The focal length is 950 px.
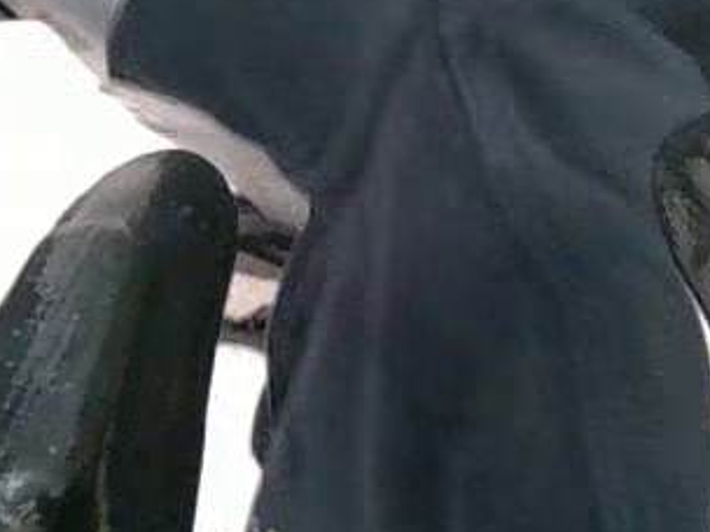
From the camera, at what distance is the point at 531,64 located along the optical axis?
13.5 cm

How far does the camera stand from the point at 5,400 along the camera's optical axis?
62mm

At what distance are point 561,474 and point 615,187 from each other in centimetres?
4.2

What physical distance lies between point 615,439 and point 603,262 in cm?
2.4

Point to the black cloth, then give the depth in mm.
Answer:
[482,269], 132 mm

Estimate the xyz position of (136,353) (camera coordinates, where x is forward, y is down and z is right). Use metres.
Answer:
(0.066, 0.006, -0.015)

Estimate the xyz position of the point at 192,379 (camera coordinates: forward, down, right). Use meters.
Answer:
(0.078, 0.009, -0.013)

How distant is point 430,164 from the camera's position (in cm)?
14.1

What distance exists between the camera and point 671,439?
0.111 meters

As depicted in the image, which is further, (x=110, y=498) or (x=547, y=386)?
(x=547, y=386)

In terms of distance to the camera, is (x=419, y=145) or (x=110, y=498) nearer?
(x=110, y=498)

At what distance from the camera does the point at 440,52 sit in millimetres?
141

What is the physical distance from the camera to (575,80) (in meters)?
0.134

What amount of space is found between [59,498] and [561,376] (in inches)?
2.94

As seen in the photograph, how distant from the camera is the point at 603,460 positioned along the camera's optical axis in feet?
0.359

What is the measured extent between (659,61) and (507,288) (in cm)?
4.1

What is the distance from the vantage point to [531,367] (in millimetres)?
122

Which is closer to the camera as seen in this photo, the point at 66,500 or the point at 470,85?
the point at 66,500
